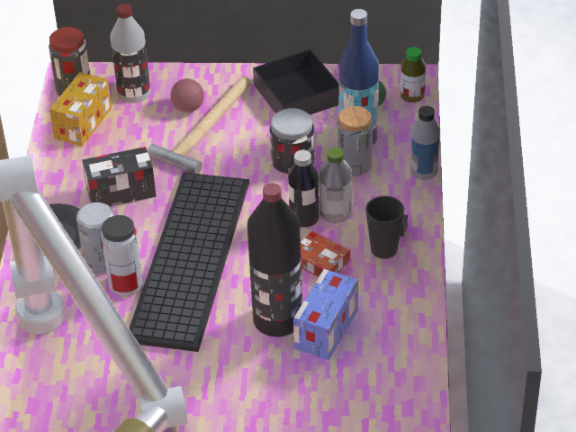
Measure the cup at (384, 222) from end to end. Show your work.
Real size ≈ 11.4 cm
Edges: (384, 196), (384, 258)
Size in pixels = 258 - 196 = 62 px
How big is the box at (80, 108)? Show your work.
Real size ≈ 15.2 cm
Edges: (57, 139), (104, 78)
Size in pixels = sqrt((104 - 57)^2 + (139 - 78)^2) = 77 px
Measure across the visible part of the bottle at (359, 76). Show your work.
Real size ≈ 7.5 cm
Edges: (338, 76), (378, 76)
Size in pixels = 378 - 338 = 40 px
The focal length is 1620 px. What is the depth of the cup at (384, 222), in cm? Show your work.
Depth = focal length * real size / size in pixels = 1620 * 11.4 / 62 = 297.9 cm
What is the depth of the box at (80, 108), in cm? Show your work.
Depth = focal length * real size / size in pixels = 1620 * 15.2 / 77 = 319.8 cm
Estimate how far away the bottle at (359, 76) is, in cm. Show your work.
Depth = focal length * real size / size in pixels = 1620 * 7.5 / 40 = 303.8 cm
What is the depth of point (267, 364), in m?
2.78
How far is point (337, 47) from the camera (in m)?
3.54
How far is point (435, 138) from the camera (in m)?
3.04
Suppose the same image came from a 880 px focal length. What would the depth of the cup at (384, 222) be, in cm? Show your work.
Depth = focal length * real size / size in pixels = 880 * 11.4 / 62 = 161.8 cm
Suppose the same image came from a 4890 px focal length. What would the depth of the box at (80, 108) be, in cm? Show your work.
Depth = focal length * real size / size in pixels = 4890 * 15.2 / 77 = 965.3 cm
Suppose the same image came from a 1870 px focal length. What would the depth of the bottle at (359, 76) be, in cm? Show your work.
Depth = focal length * real size / size in pixels = 1870 * 7.5 / 40 = 350.6 cm
